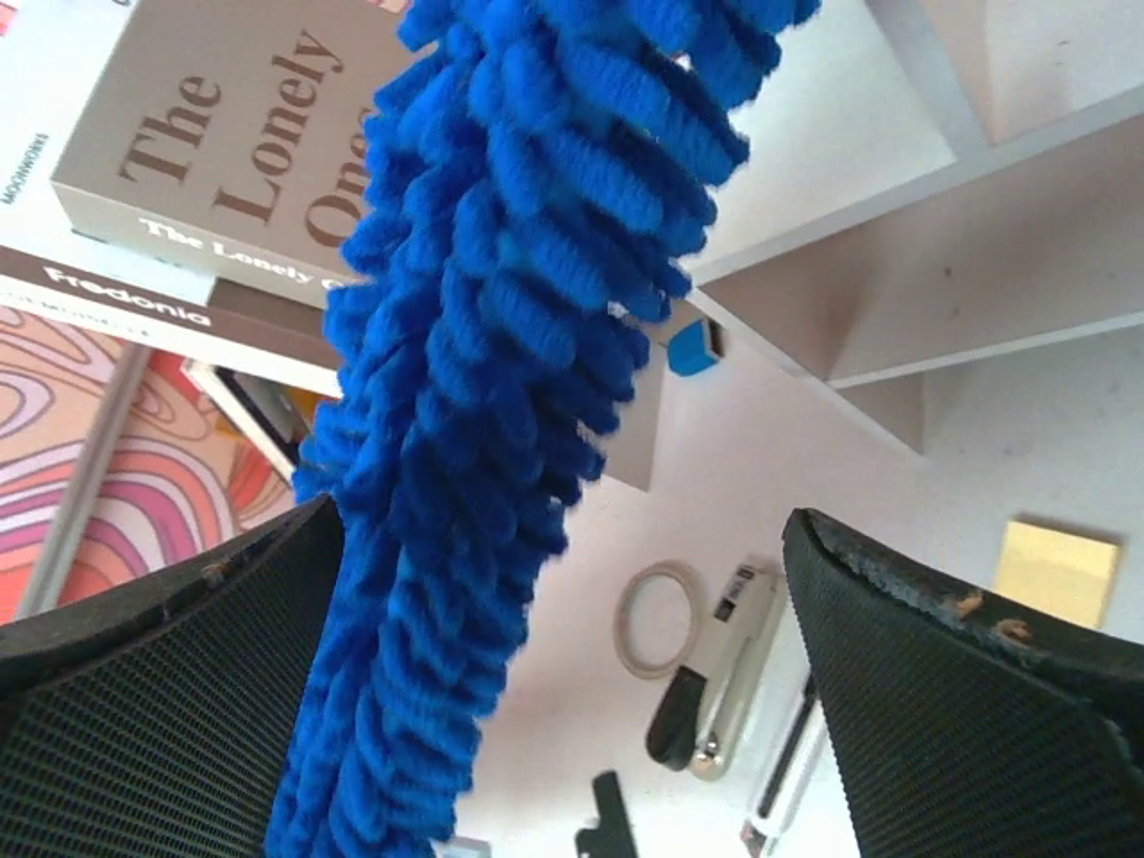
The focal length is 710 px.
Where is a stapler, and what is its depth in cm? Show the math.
Location: (701, 715)
Edge pixels: (681, 769), (753, 565)
Span in the image = √((753 - 681)² + (769 - 565)²) = 216 px
Real span ≈ 14.4 cm
Distance from the camera = focal length × real span / span in the image = 710 × 14.4 / 216 = 47.3 cm
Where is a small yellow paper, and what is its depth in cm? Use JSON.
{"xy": [1059, 572], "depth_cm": 37.5}
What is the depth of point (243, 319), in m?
0.352
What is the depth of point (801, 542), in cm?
14.1
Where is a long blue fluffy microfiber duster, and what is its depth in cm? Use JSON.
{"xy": [542, 159], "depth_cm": 11.8}
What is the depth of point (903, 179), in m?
0.243
